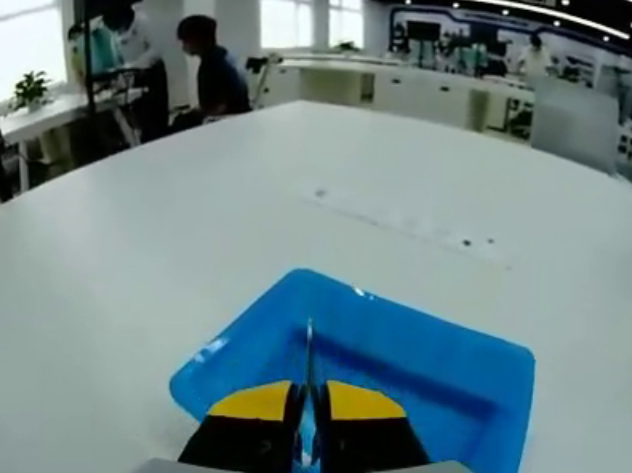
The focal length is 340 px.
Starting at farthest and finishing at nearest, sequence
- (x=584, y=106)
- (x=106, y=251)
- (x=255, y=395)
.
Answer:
(x=584, y=106) → (x=106, y=251) → (x=255, y=395)

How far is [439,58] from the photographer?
4493mm

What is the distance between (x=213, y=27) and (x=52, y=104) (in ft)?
4.94

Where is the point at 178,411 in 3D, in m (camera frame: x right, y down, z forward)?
(-0.087, 0.114, 0.184)

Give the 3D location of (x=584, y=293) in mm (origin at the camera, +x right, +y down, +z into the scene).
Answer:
(285, 65, 272)

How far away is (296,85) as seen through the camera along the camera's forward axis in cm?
286.0

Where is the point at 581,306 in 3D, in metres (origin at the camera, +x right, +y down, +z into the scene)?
(0.267, 0.074, 0.258)

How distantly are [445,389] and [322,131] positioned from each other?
2.040ft

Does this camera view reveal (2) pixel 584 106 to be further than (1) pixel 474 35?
No

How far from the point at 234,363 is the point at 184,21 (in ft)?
6.09

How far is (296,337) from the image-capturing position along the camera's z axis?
0.783 ft

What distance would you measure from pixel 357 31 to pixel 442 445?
20.923 ft

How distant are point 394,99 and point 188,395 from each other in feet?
8.71

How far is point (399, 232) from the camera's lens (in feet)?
1.23

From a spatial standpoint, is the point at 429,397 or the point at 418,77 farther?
the point at 418,77

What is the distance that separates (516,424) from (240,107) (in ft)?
6.23

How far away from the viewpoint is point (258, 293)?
0.28 m

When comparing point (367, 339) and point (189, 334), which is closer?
point (367, 339)

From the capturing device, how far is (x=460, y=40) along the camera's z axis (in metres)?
4.21

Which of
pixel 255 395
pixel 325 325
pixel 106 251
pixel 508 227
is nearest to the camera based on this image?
pixel 255 395

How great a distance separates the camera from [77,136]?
1905 millimetres

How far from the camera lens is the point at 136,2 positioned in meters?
1.10

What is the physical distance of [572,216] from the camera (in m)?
0.41
